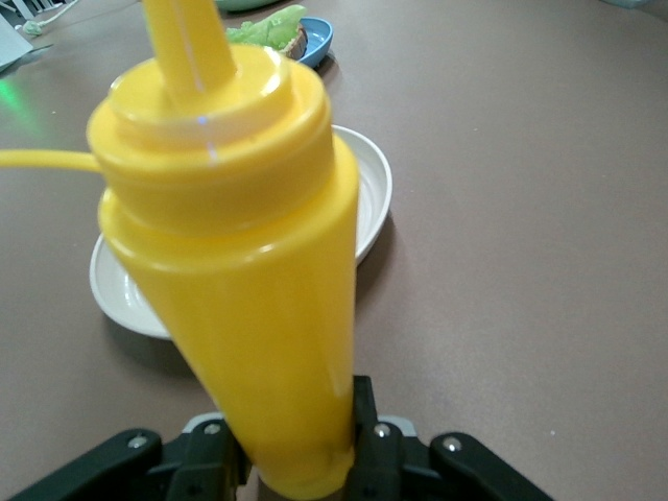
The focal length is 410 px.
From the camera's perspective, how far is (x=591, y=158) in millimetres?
258

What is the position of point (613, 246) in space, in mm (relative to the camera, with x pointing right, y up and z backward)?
(143, 3, -208)

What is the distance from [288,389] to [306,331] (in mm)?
21

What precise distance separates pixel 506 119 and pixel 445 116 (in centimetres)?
4.8

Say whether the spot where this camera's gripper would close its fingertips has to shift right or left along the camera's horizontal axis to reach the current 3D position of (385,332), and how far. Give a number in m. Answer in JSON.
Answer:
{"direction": "right", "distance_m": 0.035}

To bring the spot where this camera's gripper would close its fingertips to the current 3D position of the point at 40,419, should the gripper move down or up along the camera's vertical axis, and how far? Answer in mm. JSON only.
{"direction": "down", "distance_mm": 29}

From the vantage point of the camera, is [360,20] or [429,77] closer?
[429,77]

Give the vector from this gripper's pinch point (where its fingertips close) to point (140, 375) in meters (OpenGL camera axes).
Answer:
(-0.096, -0.007, -0.054)

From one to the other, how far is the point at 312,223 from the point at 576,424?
0.486ft

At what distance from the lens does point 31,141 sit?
1.657ft

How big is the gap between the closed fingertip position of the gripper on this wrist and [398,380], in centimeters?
4.4

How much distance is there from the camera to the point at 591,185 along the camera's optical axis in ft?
0.791

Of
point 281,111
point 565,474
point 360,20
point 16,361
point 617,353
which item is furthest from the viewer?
point 360,20

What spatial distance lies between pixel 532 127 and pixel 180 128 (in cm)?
29.8

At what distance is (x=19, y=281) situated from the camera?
0.995 feet

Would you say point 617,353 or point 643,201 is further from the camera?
point 643,201

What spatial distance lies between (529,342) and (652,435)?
5.2 cm

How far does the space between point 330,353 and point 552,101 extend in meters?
0.310

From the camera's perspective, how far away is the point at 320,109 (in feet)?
0.216

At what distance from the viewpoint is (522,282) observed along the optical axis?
8.08 inches

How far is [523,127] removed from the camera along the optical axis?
29.7 centimetres

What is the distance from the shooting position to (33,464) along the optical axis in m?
0.195

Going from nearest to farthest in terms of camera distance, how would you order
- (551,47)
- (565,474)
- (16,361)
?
(565,474) → (16,361) → (551,47)

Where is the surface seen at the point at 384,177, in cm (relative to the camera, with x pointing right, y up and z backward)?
(3.0, 4.7, -25.7)

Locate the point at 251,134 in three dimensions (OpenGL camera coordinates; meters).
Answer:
(-0.013, 0.018, -0.061)

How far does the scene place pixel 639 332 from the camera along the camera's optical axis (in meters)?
0.174

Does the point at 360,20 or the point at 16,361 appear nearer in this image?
the point at 16,361
